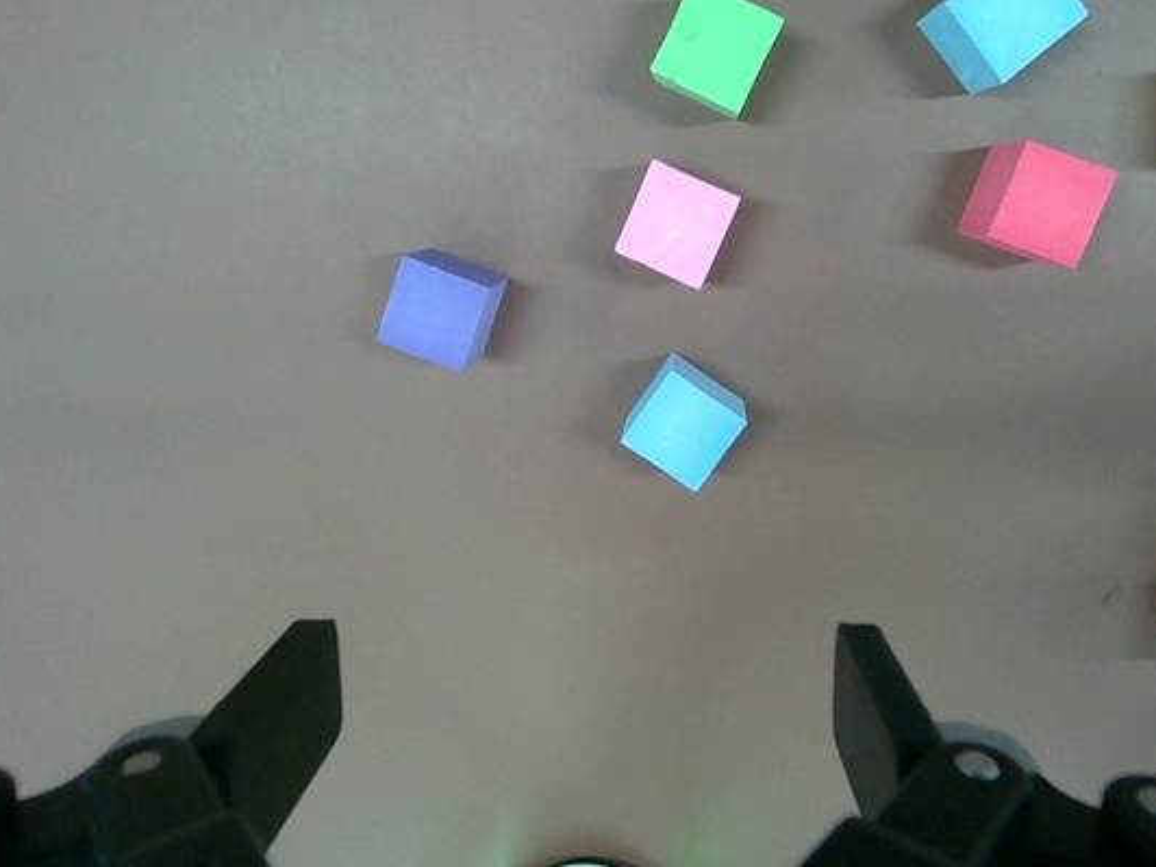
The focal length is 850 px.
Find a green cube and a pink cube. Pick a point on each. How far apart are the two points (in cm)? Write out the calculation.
Green cube: pixel (722, 35), depth ~ 49.6 cm
Pink cube: pixel (1035, 205), depth ~ 50.7 cm
Gap in the image plane ~ 21.4 cm
Depth gap = 50.7 - 49.6 = 1.1 cm
Distance = sqrt(gap in the image plane**2 + depth gap**2) = sqrt(21.4**2 + 1.1**2) = 21.4 cm
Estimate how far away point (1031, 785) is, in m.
0.102
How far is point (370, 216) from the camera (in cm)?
58.8
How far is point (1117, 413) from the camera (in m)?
0.591
